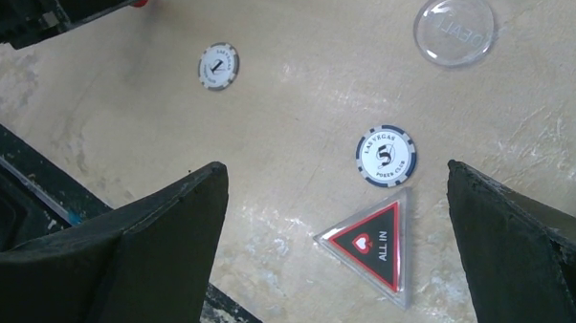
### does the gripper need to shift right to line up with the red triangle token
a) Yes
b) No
a) Yes

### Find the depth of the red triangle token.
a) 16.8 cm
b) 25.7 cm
b) 25.7 cm

